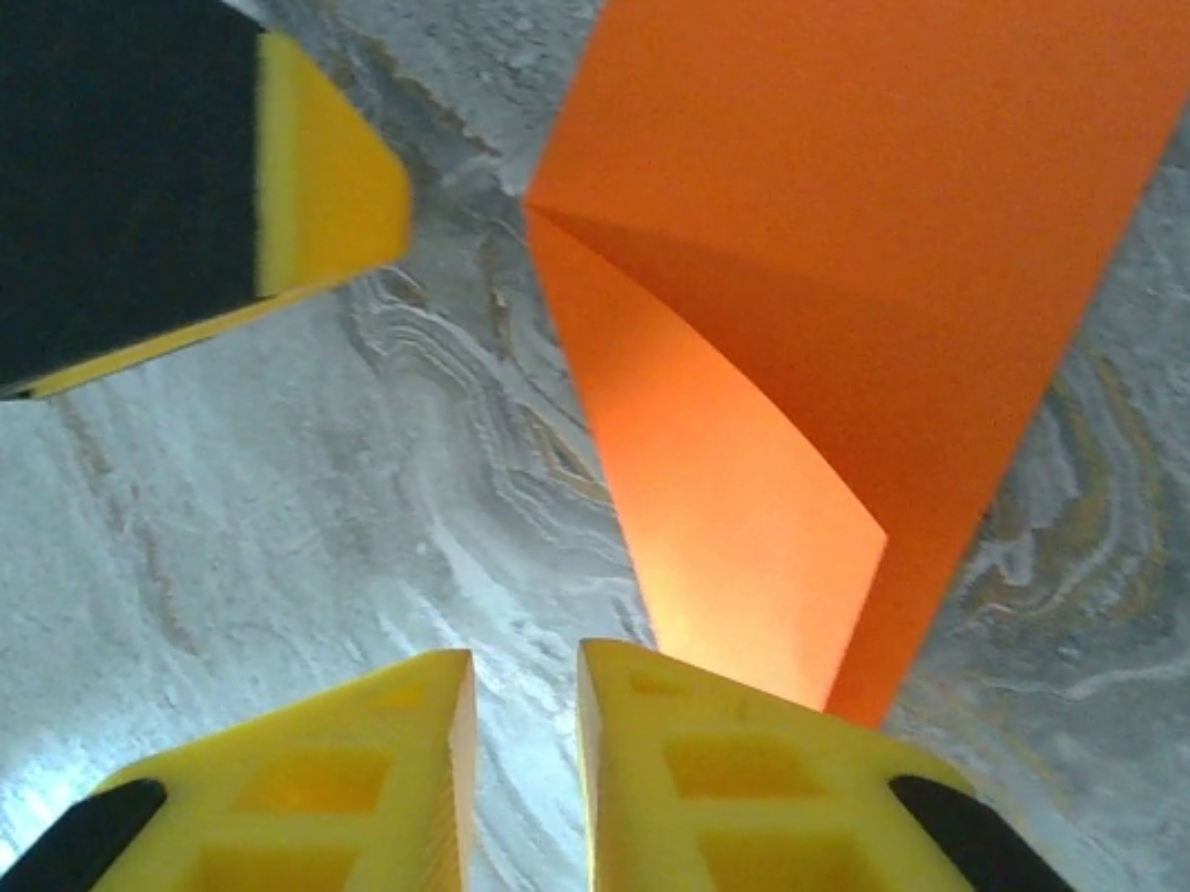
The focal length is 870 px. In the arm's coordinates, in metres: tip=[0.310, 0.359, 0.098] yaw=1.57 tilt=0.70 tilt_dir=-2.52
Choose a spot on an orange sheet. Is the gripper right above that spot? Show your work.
Orange sheet: pixel (899, 54)
Where the gripper would land: (696, 591)
Offset right in the picture ≈ 0.039 m
Offset up in the picture ≈ 0.092 m
Picture right, in the arm's axes = (cos(yaw), sin(yaw)) = (cos(1.57), sin(1.57)) = (0.001, 1.000)
Picture up, in the arm's axes = (-sin(yaw), cos(yaw)) = (-1.000, 0.001)
Move = offset right · picture right + offset up · picture up = 0.039 · (0.001, 1.000) + 0.092 · (-1.000, 0.001) = (-0.092, 0.039) m
Goal = tip + move = (0.310, 0.359) + (-0.092, 0.039) = (0.218, 0.398) m
Length of the move = √((-0.092)² + 0.039²) = 0.100 m
Lined up (within 0.02 m)? 0.100 ≥ 0.02, so no
